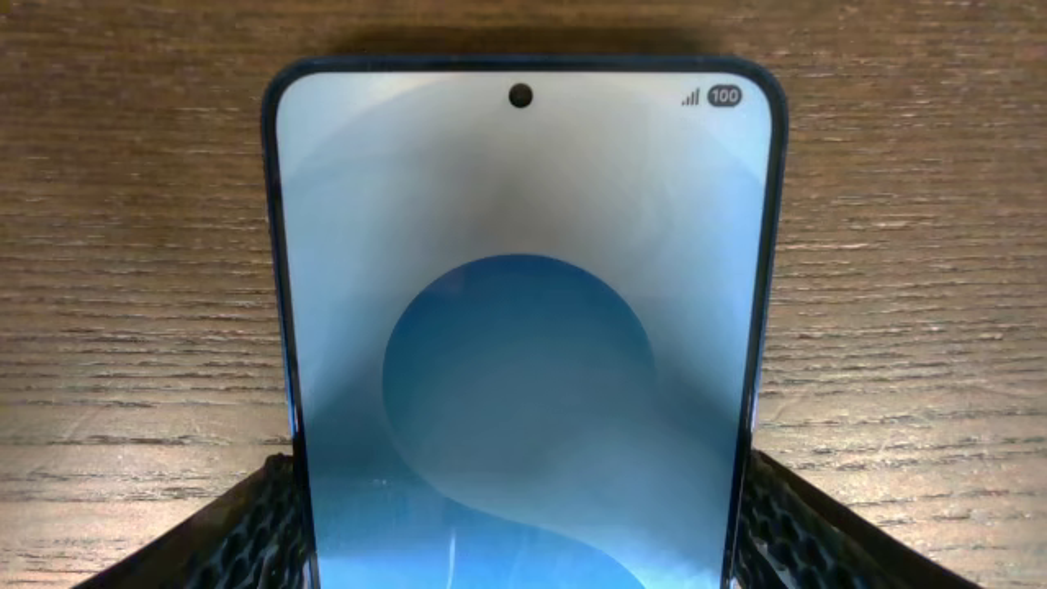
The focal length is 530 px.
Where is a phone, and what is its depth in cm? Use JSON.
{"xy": [525, 198], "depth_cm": 7.7}
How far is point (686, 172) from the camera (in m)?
0.076
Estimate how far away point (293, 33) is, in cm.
8.1
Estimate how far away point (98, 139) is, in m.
0.085
